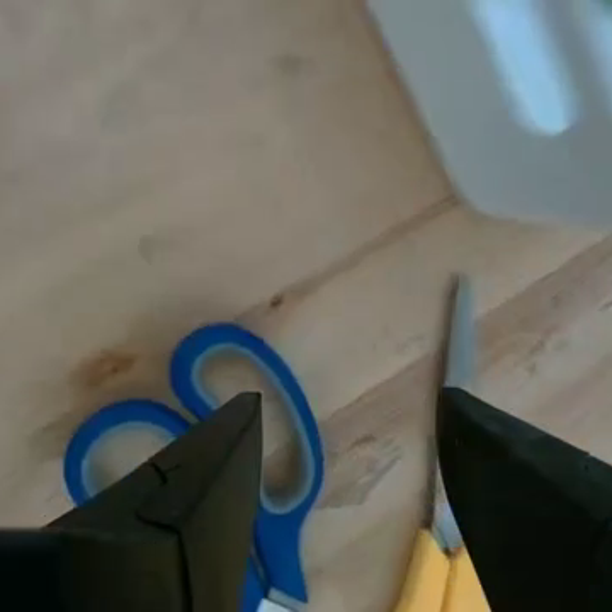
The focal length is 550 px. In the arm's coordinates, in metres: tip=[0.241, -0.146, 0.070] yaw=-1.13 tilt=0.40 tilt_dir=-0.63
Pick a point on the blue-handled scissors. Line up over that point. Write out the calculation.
Blue-handled scissors: pixel (281, 541)
Going straight down, the gripper lands at: (251, 340)
Error right in the picture ~ 0.008 m
Error up in the picture ~ -0.069 m
Picture right, in the arm's axes = (cos(yaw), sin(yaw)) = (cos(-1.13), sin(-1.13)) = (0.427, -0.904)
Picture up, in the arm's axes = (-sin(yaw), cos(yaw)) = (0.904, 0.427)
Move = error right * picture right + error up * picture up = 0.008 * (0.427, -0.904) + (-0.069) * (0.904, 0.427) = (-0.059, -0.037) m
Target = tip + move = (0.241, -0.146) + (-0.059, -0.037) = (0.182, -0.183) m
Distance to move = sqrt((-0.059)**2 + (-0.037)**2) = 0.070 m
Lined up before the move (within 0.02 m)? 0.070 >= 0.02, so no
